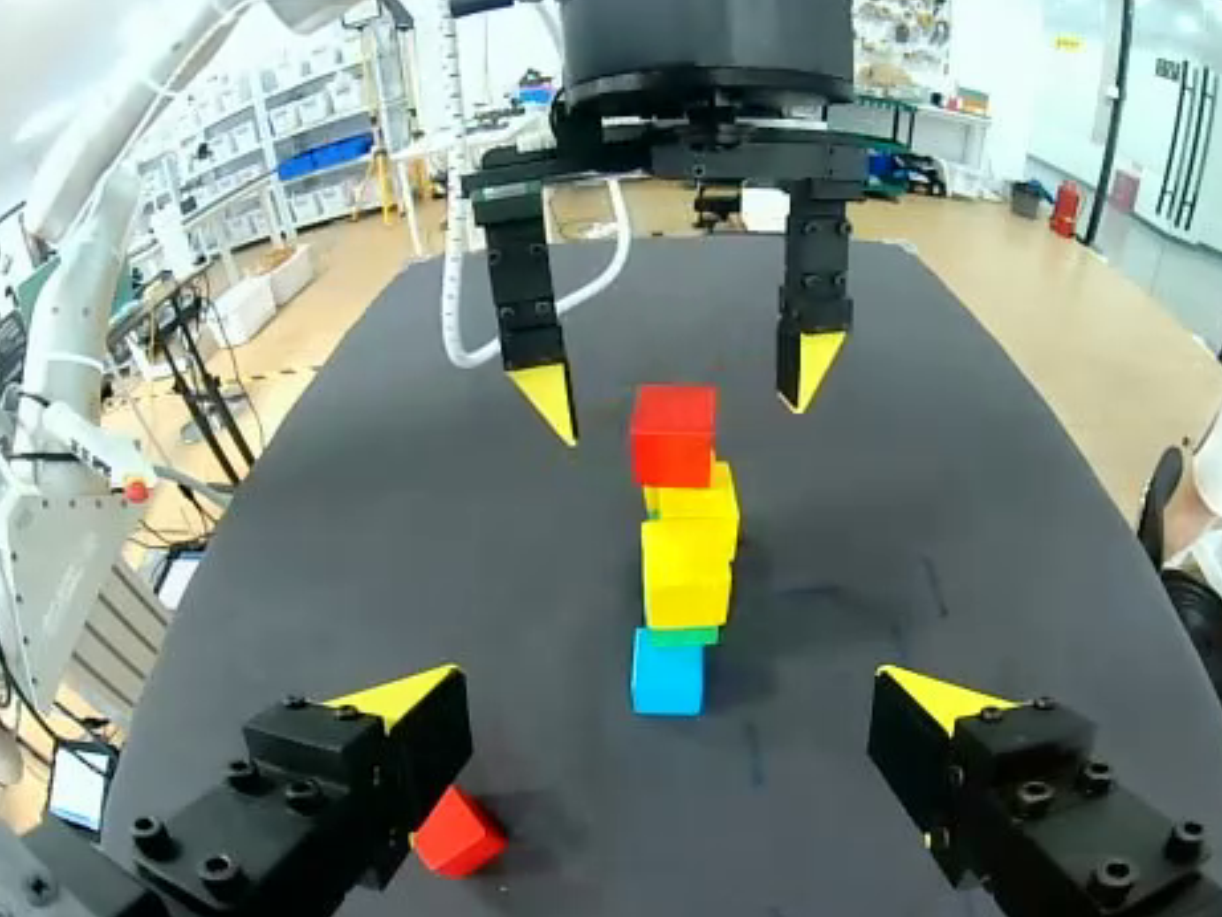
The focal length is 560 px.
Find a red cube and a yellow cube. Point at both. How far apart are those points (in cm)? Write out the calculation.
Red cube: pixel (669, 417), depth ≈ 20.9 cm
Yellow cube: pixel (687, 579), depth ≈ 19.2 cm
Gap in the image plane ≈ 5.8 cm
Depth gap = 20.9 − 19.2 = 1.7 cm
Straight-line distance = √(gap in the image plane² + depth gap²) = √(5.8² + 1.7²) = 6.0 cm
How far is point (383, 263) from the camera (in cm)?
267.9
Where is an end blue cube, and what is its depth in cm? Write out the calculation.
Position in the image: (664, 671)
Edges: (632, 671), (703, 671)
Apparent size = 703 − 632 = 71 px
Actual size ≈ 3.0 cm
Distance = focal length × actual size / apparent size = 560 × 3.0 / 71 = 23.7 cm
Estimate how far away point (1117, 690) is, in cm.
23.0
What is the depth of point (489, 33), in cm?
272.7
